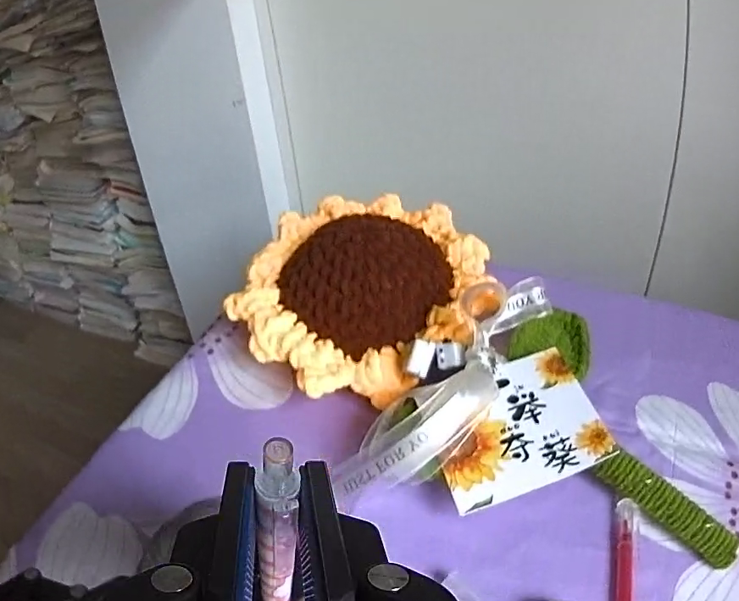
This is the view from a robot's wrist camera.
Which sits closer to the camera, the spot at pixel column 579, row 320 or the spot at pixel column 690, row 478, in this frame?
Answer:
The spot at pixel column 690, row 478.
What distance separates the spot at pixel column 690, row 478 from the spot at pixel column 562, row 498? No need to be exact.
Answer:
100 mm.
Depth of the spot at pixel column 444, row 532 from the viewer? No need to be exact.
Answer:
279 mm.
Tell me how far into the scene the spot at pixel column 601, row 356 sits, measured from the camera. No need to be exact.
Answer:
389 mm.
